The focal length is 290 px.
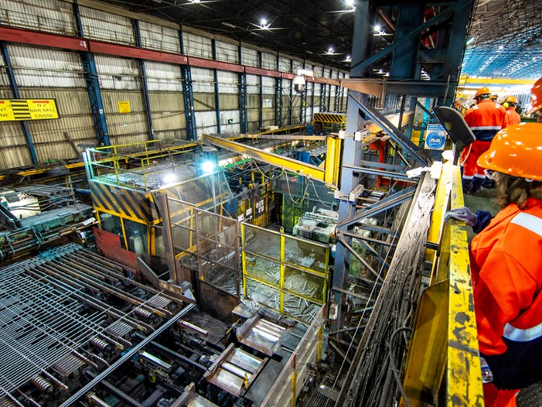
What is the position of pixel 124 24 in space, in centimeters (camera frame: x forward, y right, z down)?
(1390, -673, -837)

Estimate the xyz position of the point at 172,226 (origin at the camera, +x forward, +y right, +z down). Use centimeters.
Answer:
(671, -213, 48)

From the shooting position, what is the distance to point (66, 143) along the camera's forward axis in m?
12.7

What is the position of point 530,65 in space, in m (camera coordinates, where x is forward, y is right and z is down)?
(34.79, 33.06, -17.60)

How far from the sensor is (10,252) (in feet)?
23.7

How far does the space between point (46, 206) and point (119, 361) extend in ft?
18.9

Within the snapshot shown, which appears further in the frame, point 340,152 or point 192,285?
point 192,285

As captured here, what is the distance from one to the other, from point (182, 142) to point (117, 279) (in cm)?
861

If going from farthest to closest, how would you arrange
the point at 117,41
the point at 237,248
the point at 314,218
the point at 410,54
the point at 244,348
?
the point at 117,41 > the point at 314,218 > the point at 237,248 > the point at 244,348 > the point at 410,54

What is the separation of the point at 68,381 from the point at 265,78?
895 inches

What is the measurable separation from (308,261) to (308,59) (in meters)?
26.3

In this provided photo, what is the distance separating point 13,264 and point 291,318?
21.0 ft

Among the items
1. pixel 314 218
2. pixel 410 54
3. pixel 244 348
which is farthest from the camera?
pixel 314 218

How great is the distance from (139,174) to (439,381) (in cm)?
858

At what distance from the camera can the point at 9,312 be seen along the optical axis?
546 centimetres

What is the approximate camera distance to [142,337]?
5.18 metres

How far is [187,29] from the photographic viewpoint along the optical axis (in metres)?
16.6

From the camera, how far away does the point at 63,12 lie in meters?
11.8

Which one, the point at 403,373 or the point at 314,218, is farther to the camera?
the point at 314,218

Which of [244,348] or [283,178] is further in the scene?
[283,178]

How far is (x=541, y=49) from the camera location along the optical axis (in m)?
24.1

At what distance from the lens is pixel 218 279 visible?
6.62 meters

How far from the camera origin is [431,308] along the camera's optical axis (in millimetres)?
1677
